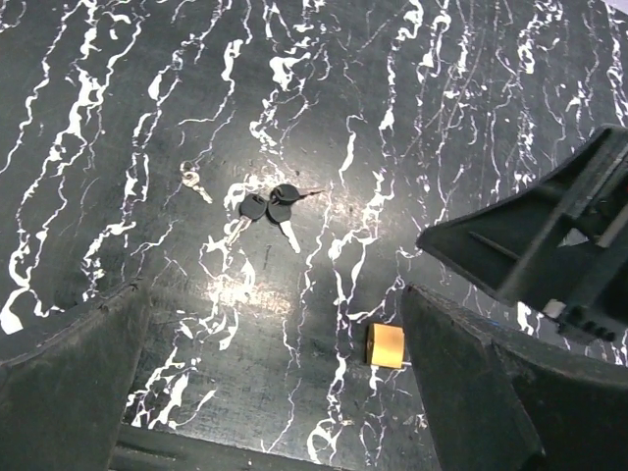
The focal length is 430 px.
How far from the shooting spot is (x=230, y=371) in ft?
1.12

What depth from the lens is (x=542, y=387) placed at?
0.240 feet

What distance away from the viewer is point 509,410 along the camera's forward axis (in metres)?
0.08

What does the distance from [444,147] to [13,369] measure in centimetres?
47.7

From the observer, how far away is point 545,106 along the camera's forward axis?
1.859 feet

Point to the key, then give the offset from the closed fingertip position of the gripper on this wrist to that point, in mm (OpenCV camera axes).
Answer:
(253, 206), offset (-41, -45, 234)

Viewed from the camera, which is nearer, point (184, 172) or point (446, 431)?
point (446, 431)

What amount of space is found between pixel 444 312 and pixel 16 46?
416mm

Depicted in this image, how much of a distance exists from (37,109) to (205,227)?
173 mm

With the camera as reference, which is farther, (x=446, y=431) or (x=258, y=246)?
(x=258, y=246)

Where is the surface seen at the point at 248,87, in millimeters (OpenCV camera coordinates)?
(-65, -146, 418)

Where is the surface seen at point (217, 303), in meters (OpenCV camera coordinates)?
(-0.082, 0.057, 0.352)

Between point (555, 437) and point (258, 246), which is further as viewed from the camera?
point (258, 246)

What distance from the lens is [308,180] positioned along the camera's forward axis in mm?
414

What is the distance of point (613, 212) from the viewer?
0.23 m

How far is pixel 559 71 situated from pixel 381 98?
29.4cm

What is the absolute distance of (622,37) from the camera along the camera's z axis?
2.197ft

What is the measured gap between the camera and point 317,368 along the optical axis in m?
0.37
